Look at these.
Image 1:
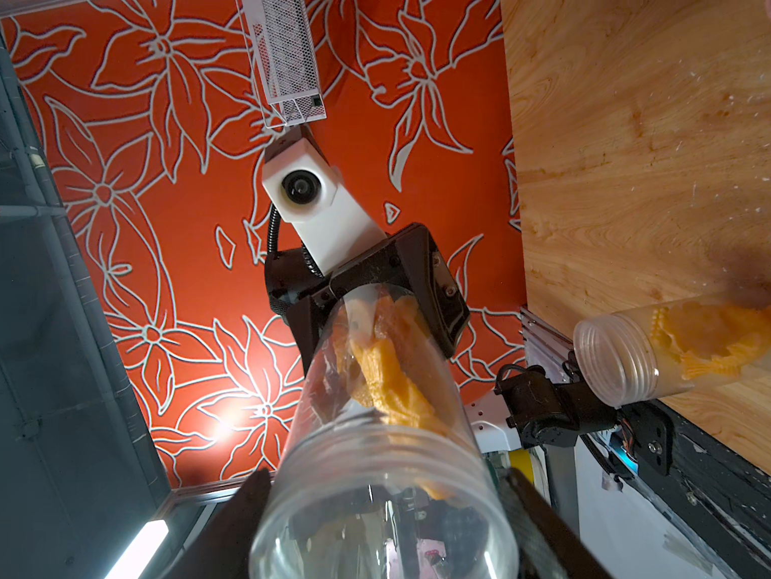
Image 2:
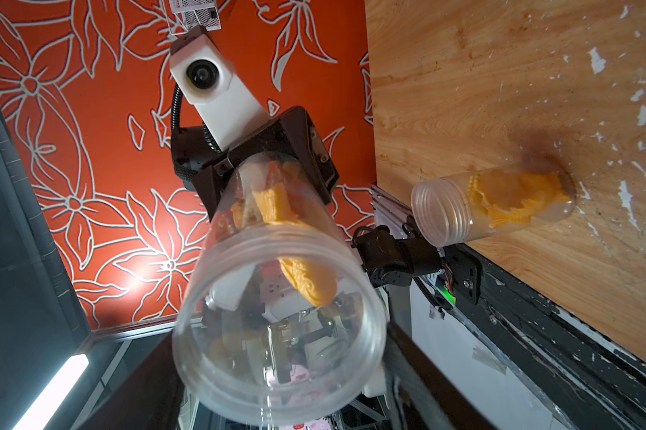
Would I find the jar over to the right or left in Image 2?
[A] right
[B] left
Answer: A
